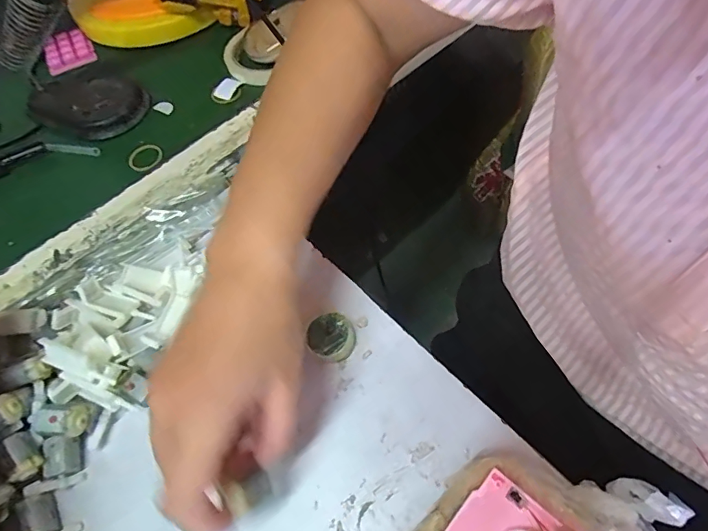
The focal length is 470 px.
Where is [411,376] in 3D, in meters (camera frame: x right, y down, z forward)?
(0.041, 0.078, 0.324)

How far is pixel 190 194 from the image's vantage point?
41.6 centimetres

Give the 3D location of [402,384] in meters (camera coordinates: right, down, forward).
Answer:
(0.035, 0.083, 0.322)

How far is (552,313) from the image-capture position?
34.1 centimetres

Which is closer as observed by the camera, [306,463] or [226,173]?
[306,463]

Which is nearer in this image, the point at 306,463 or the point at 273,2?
the point at 306,463

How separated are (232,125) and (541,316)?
32.5 cm

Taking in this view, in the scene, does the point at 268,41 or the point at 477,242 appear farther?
the point at 477,242

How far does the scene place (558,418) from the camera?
1.314ft

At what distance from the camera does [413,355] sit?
33.2 cm

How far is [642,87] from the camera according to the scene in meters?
0.174

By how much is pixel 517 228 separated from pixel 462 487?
0.606 feet

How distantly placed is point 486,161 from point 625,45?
95.9 cm

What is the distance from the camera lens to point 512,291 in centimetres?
34.8

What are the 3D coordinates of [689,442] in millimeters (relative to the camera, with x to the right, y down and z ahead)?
(228, 121, 297)

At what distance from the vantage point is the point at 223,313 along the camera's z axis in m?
0.247

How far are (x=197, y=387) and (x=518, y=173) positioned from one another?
25.7 cm

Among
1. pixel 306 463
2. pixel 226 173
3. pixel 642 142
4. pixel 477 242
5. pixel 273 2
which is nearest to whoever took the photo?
pixel 642 142

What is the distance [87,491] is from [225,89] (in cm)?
37.1

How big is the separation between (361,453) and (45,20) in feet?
1.467

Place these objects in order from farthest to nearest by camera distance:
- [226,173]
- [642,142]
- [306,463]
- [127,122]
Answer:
1. [127,122]
2. [226,173]
3. [306,463]
4. [642,142]

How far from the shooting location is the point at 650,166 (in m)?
0.197

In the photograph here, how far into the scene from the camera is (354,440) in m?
0.312
